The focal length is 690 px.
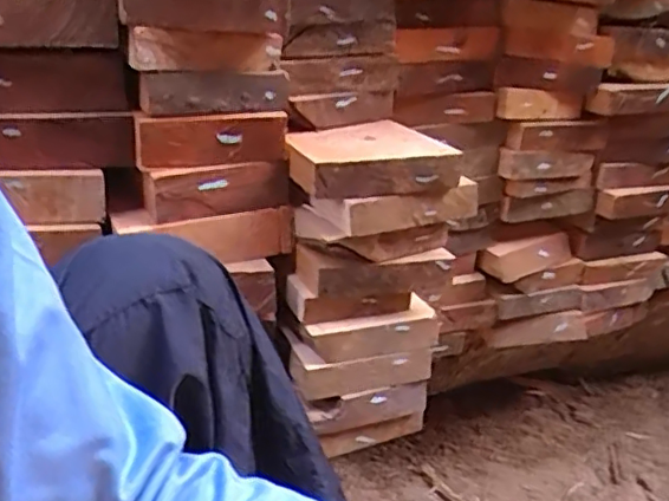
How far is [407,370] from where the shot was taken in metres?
0.623

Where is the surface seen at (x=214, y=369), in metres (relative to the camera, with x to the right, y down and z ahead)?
(-0.070, 0.069, 0.401)

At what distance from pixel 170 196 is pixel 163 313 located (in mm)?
194

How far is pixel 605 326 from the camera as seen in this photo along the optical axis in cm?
88.3

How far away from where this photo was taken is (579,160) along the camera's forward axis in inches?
31.29

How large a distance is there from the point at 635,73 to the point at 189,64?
532mm

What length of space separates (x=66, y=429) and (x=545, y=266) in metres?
0.644

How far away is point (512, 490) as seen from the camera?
0.908 meters

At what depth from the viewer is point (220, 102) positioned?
0.553 meters

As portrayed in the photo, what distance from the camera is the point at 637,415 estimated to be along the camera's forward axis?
105.8cm

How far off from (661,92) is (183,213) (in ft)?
1.848

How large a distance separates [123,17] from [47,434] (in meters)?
0.335

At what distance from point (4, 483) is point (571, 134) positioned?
66.7 centimetres

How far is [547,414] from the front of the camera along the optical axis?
1033 millimetres

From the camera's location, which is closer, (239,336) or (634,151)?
(239,336)

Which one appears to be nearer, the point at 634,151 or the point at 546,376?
the point at 634,151

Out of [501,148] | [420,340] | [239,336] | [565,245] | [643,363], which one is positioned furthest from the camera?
[643,363]

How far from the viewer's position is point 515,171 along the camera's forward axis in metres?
0.731

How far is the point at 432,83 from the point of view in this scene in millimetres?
688

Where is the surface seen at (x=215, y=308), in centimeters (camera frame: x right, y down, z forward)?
(-7.1, 3.5, 40.9)

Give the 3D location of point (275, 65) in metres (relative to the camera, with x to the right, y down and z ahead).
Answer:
(-0.049, -0.156, 0.579)

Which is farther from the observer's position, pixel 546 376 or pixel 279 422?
pixel 546 376

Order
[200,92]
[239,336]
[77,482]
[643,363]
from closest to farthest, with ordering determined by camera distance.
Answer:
[77,482]
[239,336]
[200,92]
[643,363]
